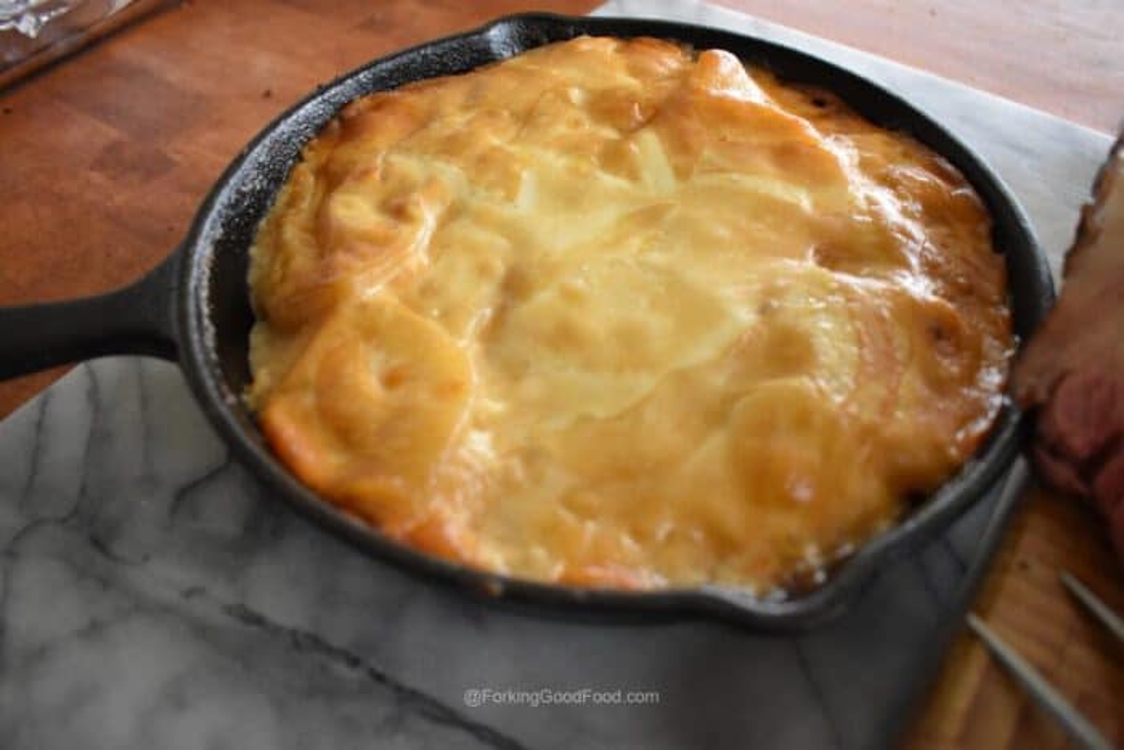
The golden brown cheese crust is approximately 21.9 centimetres in width.
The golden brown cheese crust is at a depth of 42.2 centimetres.
